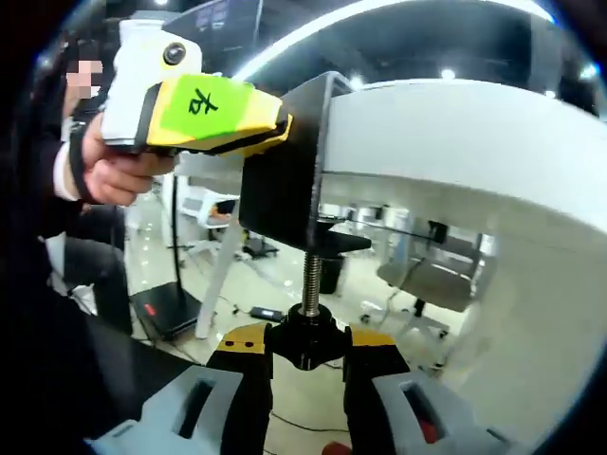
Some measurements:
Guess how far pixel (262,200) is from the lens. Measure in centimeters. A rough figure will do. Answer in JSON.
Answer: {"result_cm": 7}
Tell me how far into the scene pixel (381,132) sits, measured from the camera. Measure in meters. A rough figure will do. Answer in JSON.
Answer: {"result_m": 0.04}
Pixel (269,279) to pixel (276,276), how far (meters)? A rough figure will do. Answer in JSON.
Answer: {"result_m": 0.09}
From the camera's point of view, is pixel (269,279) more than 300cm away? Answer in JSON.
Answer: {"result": false}
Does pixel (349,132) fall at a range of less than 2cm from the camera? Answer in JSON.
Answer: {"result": false}
